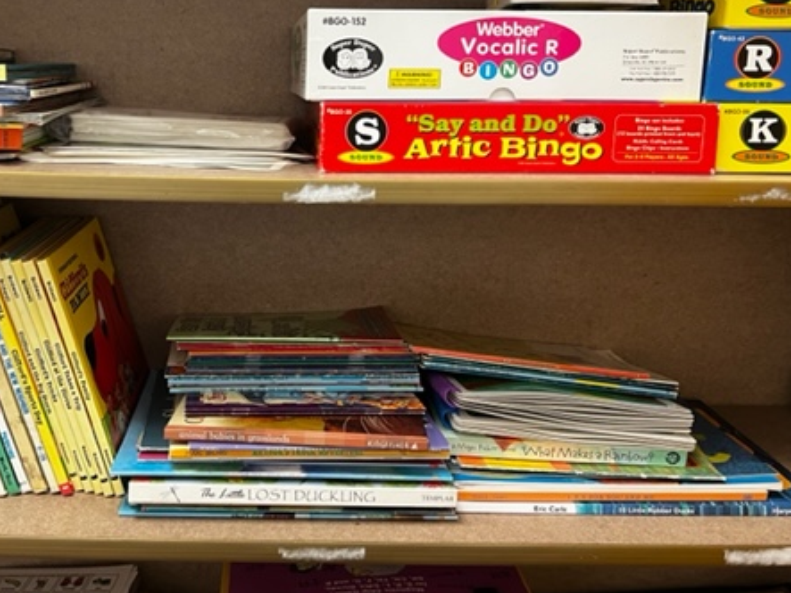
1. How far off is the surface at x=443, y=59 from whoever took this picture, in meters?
It's 0.817 m away.
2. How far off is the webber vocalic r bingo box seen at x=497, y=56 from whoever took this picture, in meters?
It's 0.816 m away.
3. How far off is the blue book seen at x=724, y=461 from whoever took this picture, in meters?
It's 0.901 m away.
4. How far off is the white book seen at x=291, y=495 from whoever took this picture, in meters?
It's 0.842 m away.
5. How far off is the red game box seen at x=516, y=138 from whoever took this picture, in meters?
It's 0.814 m away.
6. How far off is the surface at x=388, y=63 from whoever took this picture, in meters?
It's 0.816 m away.
